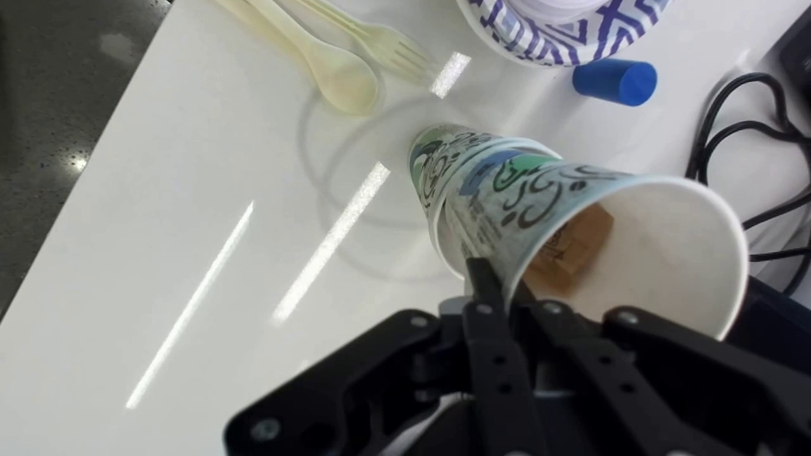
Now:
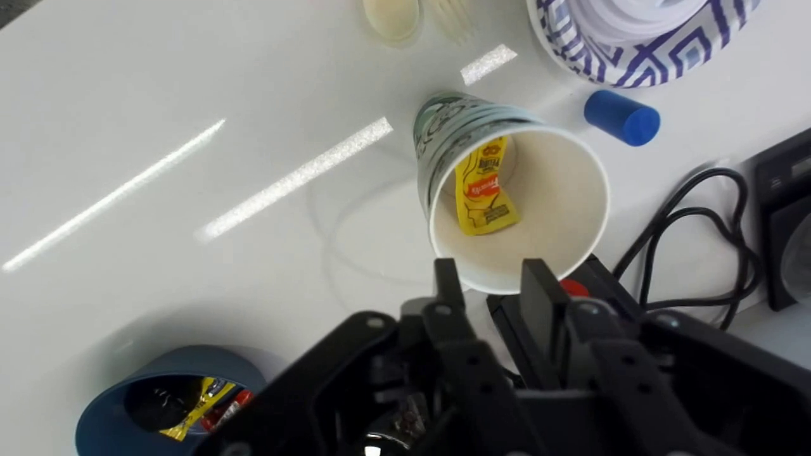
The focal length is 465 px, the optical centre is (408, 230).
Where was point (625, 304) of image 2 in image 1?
hidden
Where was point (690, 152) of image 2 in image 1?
[702, 75]
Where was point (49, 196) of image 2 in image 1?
[130, 373]
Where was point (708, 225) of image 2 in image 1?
[753, 135]
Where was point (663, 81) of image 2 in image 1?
[640, 34]
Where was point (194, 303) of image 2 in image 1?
hidden
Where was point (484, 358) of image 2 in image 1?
on the gripper
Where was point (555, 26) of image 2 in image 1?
[508, 37]
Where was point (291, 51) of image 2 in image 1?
[277, 162]
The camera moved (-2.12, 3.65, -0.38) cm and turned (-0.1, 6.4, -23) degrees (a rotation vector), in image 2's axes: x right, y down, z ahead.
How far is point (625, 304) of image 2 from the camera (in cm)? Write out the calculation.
Same point in image 1: hidden, so can't triangulate
Depth ≈ 37.6 cm
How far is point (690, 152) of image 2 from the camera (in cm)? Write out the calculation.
Same point in image 1: (702, 75)
Lens distortion: small
Without the rotation = (702, 75) rotated by (0.1, -6.4, 23) degrees = (669, 193)
Disparity in y = 193 − 152 = 41 px
Pixels from centre = 193 − 230 = -37 px
Depth = (focal length × move down − pixels from centre × move ahead) / disparity = (465 × 3.65 − (-37) × (-0.38)) / 41 = (1697.25 − 14.06) / 41 = 1683.19 / 41 = 41.1 cm
